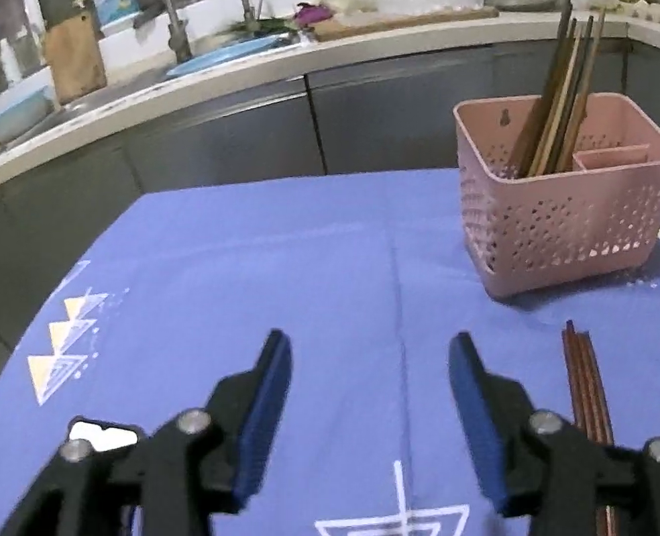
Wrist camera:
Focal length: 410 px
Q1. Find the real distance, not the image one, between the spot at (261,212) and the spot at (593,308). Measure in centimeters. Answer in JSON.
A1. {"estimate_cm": 34.5}

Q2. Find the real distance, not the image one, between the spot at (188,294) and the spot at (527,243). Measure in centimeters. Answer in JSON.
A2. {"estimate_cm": 28.8}

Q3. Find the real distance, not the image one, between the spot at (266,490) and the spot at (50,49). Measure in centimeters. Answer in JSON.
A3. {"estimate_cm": 140.6}

